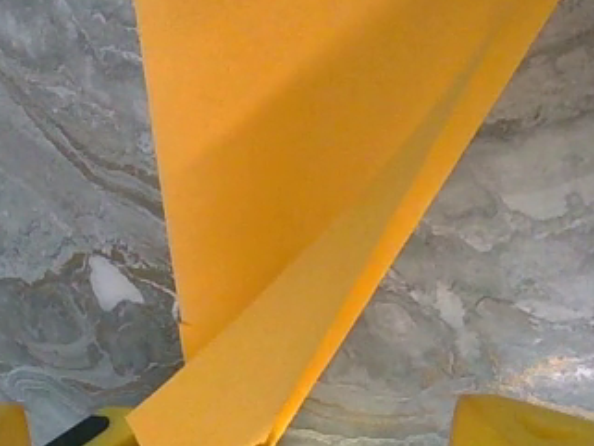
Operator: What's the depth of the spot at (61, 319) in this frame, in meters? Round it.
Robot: Somewhere near 0.23 m.
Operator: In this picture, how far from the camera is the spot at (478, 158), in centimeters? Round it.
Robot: It's roughly 13 cm from the lens.
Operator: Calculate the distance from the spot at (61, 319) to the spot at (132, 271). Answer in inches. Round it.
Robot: Around 2 in, point to point.
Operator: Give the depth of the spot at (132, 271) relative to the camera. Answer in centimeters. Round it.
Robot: It's 20 cm away.
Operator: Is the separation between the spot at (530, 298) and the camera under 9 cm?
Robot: No.
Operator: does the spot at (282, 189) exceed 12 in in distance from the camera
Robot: No.
